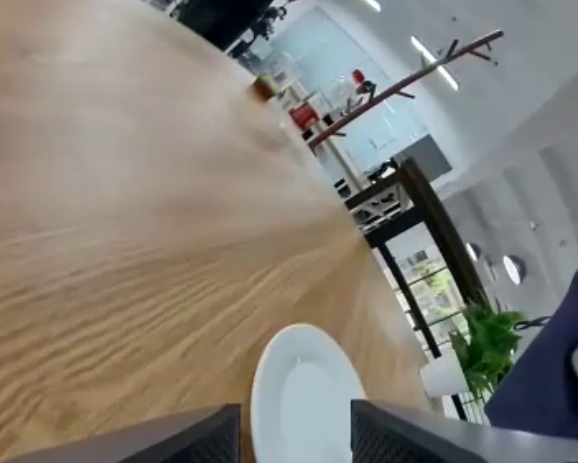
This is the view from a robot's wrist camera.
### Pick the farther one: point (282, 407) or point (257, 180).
point (257, 180)

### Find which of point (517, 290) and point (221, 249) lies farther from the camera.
point (517, 290)

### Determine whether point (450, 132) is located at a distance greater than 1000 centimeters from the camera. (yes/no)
No.

